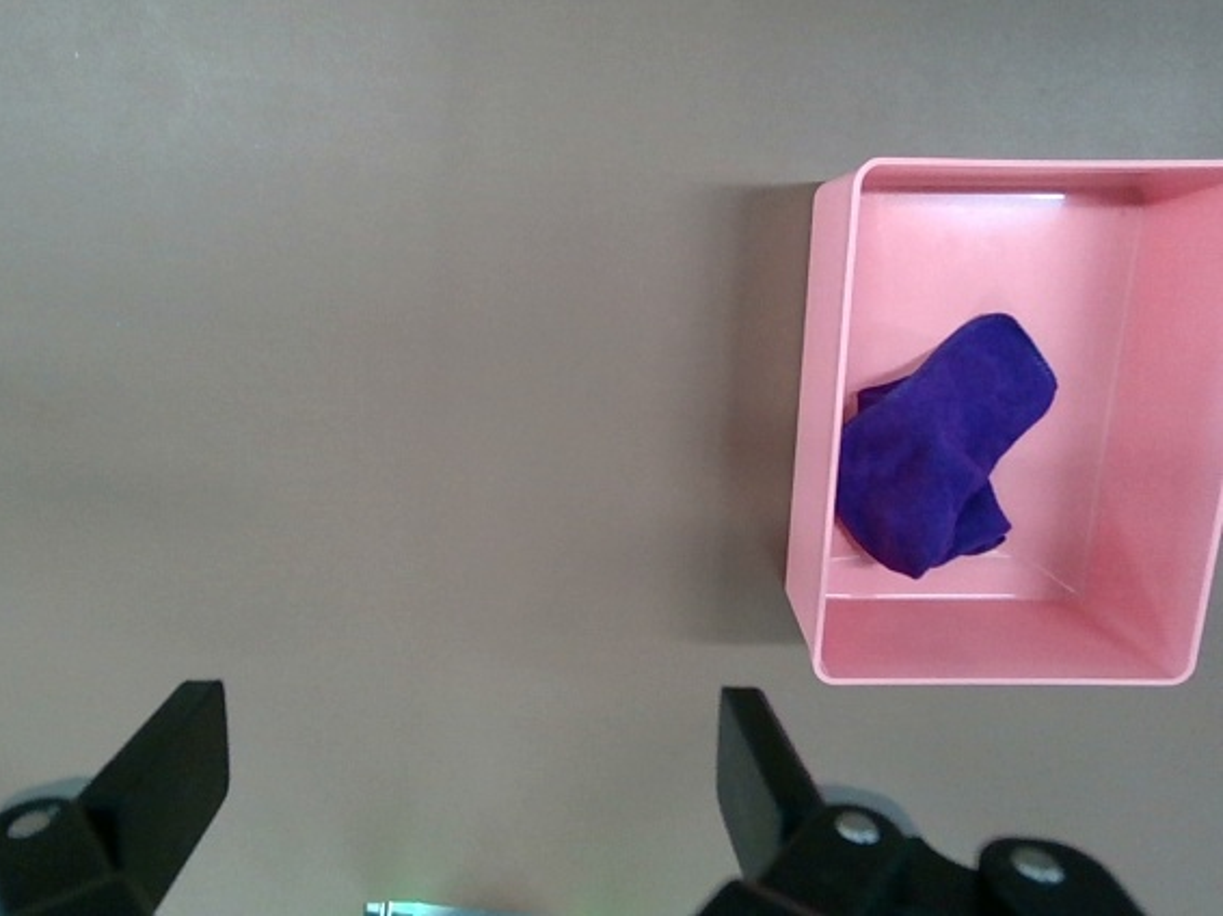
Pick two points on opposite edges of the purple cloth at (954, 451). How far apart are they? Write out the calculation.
Physical size ≈ 16.5 cm
Edges: (843, 524), (1055, 386)
Apparent size = sqrt((1055 - 843)^2 + (524 - 386)^2) = 253 px
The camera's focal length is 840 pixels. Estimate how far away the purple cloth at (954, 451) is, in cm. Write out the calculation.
Distance = focal length * physical size / apparent size = 840 * 16.5 / 253 = 54.8 cm
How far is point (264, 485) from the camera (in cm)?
60.4
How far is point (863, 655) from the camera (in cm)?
54.4
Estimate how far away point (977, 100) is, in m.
0.540
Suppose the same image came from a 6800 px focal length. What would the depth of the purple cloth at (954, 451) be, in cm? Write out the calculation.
Distance = focal length * physical size / apparent size = 6800 * 16.5 / 253 = 443.5 cm
